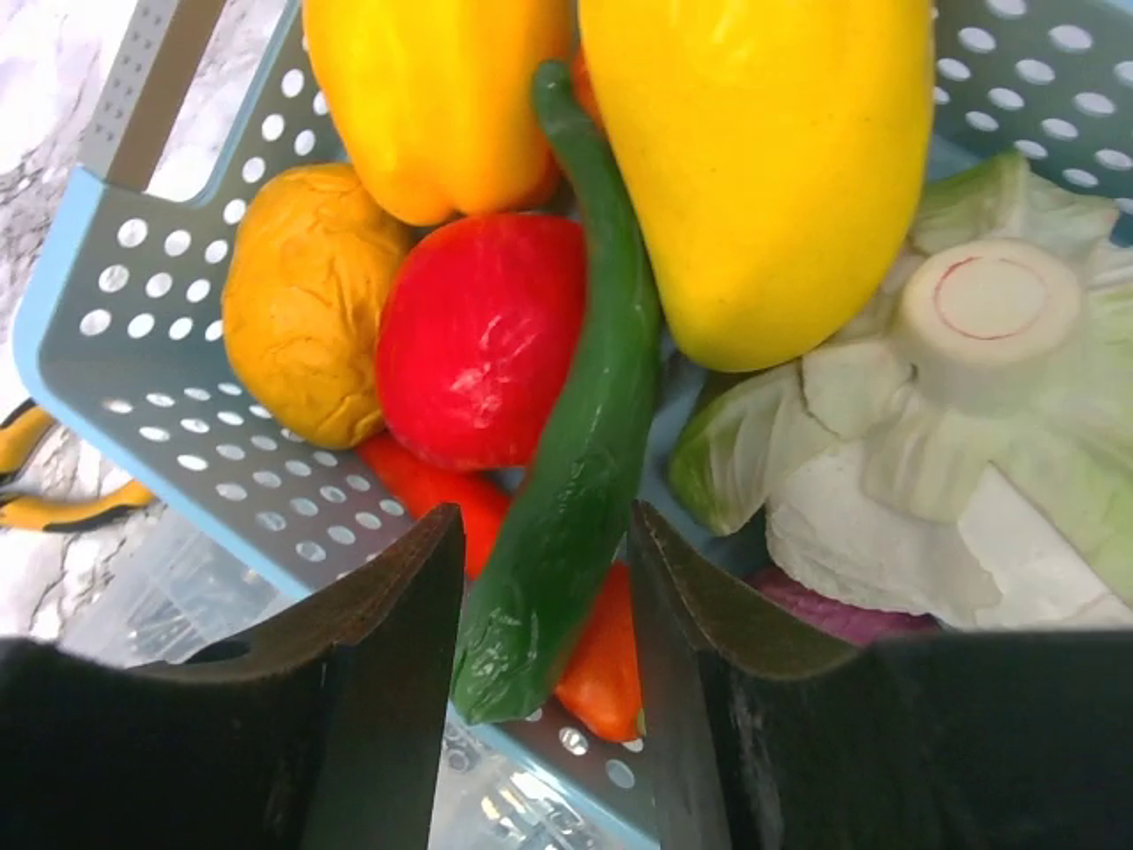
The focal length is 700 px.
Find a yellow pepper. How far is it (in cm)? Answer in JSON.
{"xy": [769, 123], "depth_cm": 11.6}
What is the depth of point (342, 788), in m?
0.07
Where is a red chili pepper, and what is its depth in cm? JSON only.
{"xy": [418, 486], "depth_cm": 22.6}
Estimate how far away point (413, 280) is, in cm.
18.1
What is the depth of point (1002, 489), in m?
0.13
